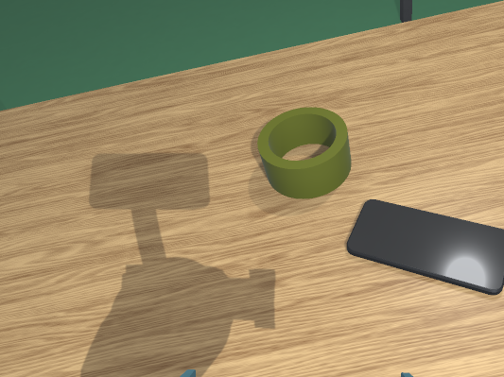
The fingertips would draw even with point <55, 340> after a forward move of 27.0 centimeters.
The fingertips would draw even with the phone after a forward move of 27.3 centimeters.
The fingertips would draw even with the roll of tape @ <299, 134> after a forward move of 40.9 centimeters.
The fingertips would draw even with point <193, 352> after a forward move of 23.9 centimeters.
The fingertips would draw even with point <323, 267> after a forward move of 28.3 centimeters.
